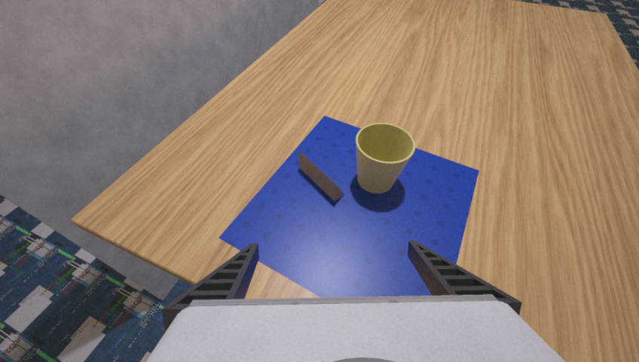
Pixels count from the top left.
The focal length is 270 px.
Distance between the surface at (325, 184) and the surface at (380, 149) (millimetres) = 118 mm
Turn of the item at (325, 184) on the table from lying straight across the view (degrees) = 50°
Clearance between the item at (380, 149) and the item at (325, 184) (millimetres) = 35 mm
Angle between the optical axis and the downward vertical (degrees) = 39°
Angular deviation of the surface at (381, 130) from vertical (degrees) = 9°
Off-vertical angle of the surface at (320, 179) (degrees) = 0°
